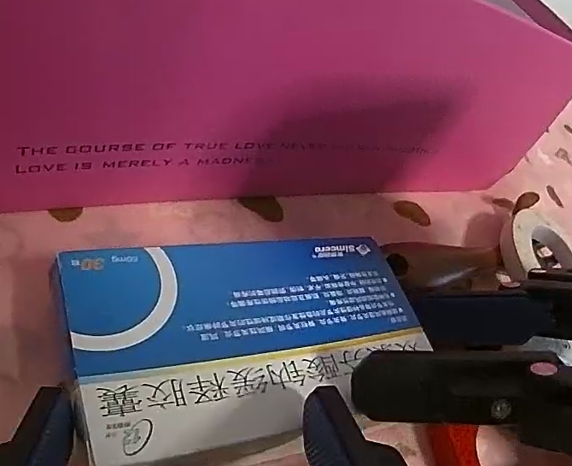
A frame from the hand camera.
the depth at the blue medicine carton seen at 230,345 in inches? -> 5.0
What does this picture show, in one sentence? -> A blue and white medicine carton with upside-down Chinese text lies on a pink patterned surface in front of a large pink object with printed English words, with dark gripper parts in the foreground.
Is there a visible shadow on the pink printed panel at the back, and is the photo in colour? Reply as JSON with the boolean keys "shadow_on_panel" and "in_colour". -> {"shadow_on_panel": true, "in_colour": true}
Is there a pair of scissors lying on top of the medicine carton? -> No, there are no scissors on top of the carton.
